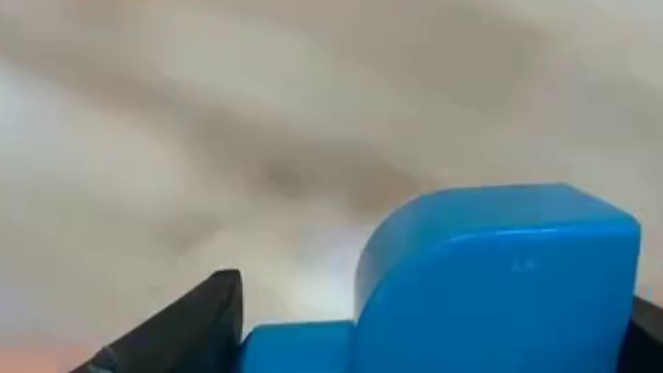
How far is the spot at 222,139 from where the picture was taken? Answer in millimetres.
256 millimetres
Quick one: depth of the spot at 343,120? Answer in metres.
0.248 metres
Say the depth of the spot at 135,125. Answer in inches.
10.3 inches
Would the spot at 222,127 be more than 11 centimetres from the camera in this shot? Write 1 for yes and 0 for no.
1
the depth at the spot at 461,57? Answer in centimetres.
23.9 centimetres
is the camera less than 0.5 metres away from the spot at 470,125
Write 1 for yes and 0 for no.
1
